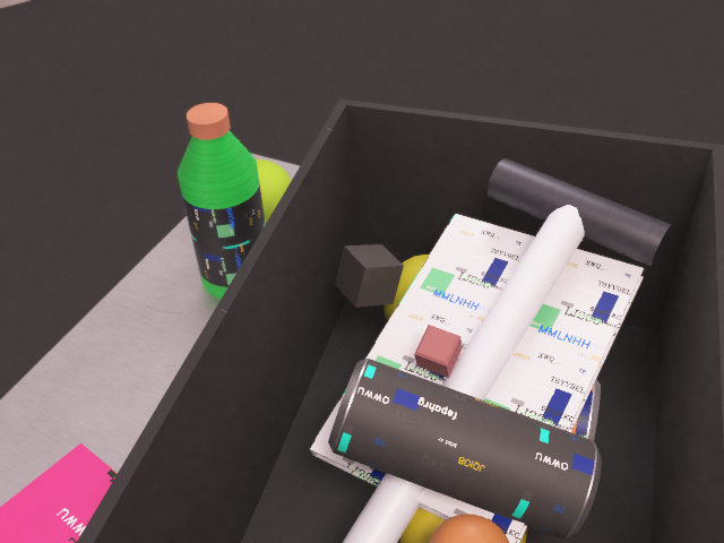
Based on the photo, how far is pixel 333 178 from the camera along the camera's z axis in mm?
583

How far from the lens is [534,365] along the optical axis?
0.47 meters

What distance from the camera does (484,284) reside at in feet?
1.68

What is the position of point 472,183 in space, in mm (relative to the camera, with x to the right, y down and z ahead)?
(80, -64, 599)

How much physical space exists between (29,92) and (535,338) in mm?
2235

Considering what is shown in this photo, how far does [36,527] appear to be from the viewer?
46.0 cm

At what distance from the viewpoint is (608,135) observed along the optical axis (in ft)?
1.79

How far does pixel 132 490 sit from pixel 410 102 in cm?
198.4

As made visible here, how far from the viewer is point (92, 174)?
6.726ft

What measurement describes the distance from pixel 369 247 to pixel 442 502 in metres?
0.19

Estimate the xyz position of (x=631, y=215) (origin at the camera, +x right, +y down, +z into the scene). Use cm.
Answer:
(15.8, -3.3, 48.3)

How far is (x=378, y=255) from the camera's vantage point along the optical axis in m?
0.55

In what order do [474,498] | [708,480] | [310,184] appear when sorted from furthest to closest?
[310,184] → [474,498] → [708,480]

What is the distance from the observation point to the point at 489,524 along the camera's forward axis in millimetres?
400

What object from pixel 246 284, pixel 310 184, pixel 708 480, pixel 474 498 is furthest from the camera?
pixel 310 184

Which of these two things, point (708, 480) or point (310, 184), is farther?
point (310, 184)

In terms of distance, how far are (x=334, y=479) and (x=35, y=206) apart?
162.8 centimetres

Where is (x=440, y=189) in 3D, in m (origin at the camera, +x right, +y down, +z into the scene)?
(0.058, -0.061, 0.610)

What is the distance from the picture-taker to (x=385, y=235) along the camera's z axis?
25.82 inches

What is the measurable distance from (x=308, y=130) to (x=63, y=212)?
2.123 ft

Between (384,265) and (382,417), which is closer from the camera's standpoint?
(382,417)

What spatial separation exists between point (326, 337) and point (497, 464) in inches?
9.91

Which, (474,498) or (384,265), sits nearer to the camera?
(474,498)
